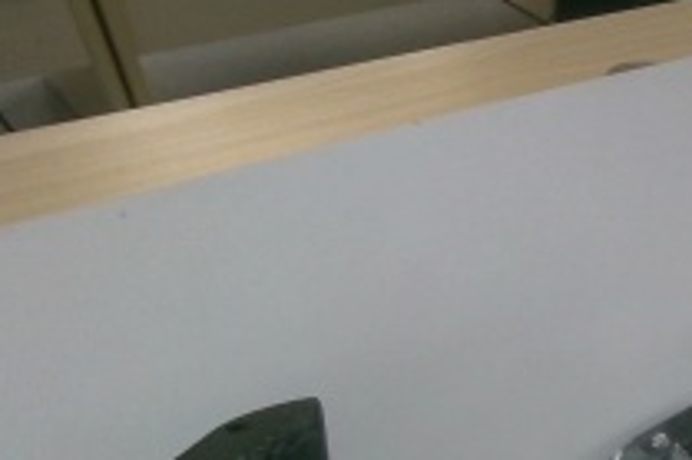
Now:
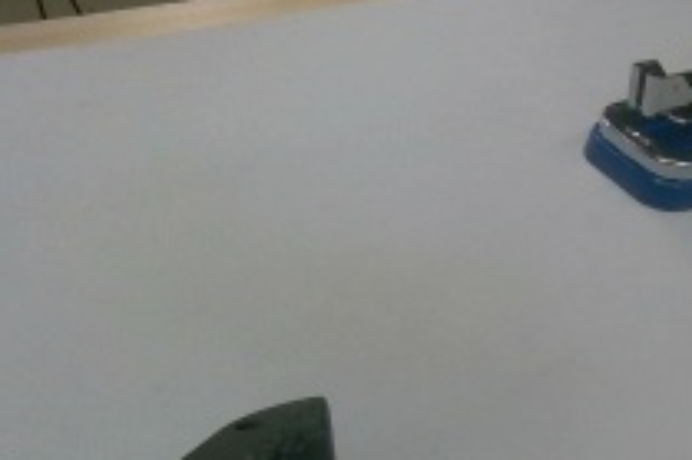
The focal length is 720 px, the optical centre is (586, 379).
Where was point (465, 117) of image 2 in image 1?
[382, 435]
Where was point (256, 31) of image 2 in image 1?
[58, 238]
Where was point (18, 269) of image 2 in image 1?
out of view
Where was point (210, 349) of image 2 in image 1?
out of view
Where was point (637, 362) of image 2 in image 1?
out of view
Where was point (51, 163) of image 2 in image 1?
out of view
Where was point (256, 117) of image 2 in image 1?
out of view
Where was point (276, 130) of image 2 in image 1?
out of view
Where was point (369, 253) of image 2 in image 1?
out of view
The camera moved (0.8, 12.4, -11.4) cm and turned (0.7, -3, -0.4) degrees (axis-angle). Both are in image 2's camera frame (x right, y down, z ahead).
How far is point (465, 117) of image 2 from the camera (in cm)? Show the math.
In image 1: (382, 435)
Lens distortion: small
Without the rotation = (382, 435) rotated by (-0.7, 3, 0.4) degrees = (422, 442)
Disparity in y = 442 - 117 = 325 px
Pixels from centre = 442 - 379 = 63 px
Depth = (focal length * move down - pixels from centre * move ahead) / disparity = (720 * 12.4 - 63 * (-11.4)) / 325 = (8928 - (-718.2)) / 325 = 9646.2 / 325 = 29.7 cm
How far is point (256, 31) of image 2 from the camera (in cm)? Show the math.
In image 1: (58, 238)
Lens distortion: small
Without the rotation = (58, 238) rotated by (-0.7, 3, 0.4) degrees = (116, 249)
Disparity in y = 249 - 31 = 218 px
Pixels from centre = 249 - 379 = -130 px
Depth = (focal length * move down - pixels from centre * move ahead) / disparity = (720 * 12.4 - (-130) * (-11.4)) / 218 = (8928 - 1482) / 218 = 7446 / 218 = 34.2 cm
